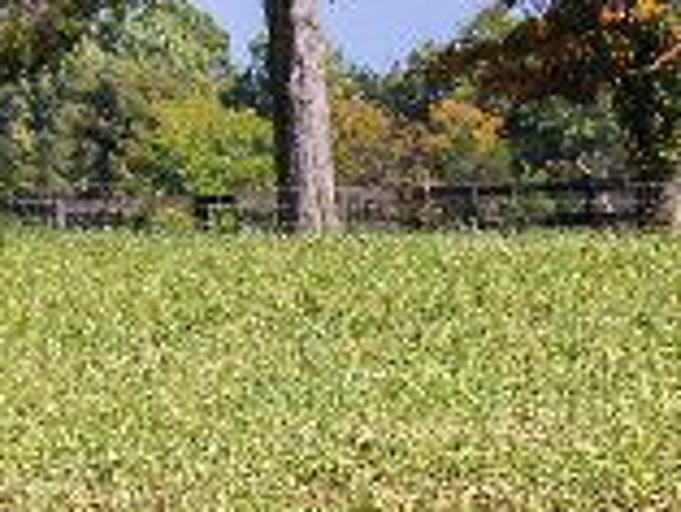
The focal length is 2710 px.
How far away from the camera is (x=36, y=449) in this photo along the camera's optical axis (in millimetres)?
17525

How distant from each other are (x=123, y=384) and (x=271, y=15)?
20669mm

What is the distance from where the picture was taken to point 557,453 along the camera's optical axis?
16.4 meters

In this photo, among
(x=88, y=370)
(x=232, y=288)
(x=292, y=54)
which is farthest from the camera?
(x=292, y=54)

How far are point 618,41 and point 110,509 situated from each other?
3370cm

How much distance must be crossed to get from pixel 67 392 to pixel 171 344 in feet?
10.1

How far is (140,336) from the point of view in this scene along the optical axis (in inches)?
945

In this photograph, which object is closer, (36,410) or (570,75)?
(36,410)

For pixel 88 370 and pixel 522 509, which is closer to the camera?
pixel 522 509

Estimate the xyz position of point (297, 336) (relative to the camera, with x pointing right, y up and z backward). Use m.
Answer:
(-0.38, -0.71, -23.98)

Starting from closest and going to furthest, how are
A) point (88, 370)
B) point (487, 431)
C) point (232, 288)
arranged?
point (487, 431) < point (88, 370) < point (232, 288)

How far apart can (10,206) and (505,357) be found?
35.4m

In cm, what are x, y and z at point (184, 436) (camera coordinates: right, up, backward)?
(-103, -119, -1792)

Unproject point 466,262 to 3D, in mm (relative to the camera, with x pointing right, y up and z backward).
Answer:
(1372, -71, -29541)

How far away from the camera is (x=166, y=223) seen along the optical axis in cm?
4854

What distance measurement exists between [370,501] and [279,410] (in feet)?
13.9

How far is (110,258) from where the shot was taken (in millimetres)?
30920

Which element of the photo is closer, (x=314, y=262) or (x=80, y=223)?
(x=314, y=262)

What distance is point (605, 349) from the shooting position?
72.9 feet

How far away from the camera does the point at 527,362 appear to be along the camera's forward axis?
21.5 m

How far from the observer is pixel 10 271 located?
2949 cm

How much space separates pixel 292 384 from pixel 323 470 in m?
4.58

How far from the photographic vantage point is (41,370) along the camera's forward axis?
71.6 ft
